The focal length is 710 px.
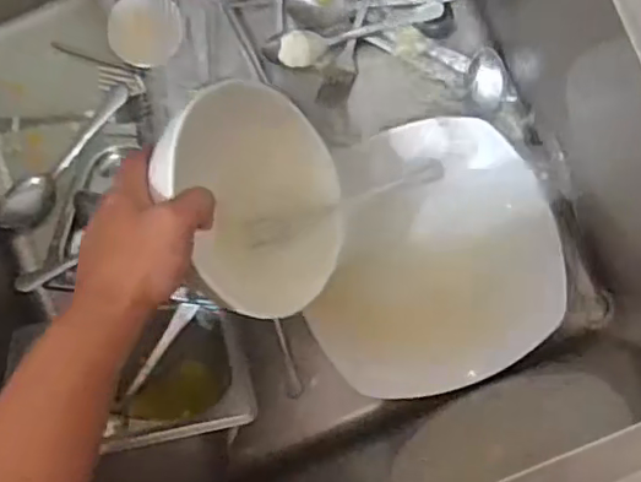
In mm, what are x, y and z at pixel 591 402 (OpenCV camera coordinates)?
(234, 139, 594)

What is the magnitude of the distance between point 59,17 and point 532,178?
18.84 inches

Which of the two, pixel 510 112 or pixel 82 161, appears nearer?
pixel 510 112

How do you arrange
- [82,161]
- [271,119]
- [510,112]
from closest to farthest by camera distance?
[271,119] → [510,112] → [82,161]

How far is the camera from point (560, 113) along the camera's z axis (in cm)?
64.0

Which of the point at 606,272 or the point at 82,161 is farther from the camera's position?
the point at 82,161

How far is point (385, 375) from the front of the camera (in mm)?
638

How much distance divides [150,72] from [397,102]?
0.241 metres

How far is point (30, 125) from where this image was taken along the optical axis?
2.398 ft

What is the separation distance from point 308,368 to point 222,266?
0.145 meters

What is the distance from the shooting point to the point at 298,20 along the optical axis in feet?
2.249

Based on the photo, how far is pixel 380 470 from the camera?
0.625 metres

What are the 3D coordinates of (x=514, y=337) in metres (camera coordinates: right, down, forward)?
(0.174, 0.087, 0.623)

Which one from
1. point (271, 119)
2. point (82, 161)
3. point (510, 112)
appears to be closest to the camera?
point (271, 119)

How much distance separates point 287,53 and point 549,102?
251mm

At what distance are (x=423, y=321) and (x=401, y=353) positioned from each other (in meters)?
0.035

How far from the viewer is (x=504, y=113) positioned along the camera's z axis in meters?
0.648

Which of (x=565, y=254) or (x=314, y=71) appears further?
(x=314, y=71)

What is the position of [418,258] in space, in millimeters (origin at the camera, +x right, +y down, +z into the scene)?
(90, 16, 640)

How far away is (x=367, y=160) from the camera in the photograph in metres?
0.640

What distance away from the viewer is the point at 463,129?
635 mm

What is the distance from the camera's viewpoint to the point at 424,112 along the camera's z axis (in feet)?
2.191

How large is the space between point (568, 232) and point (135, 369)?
1.316 feet
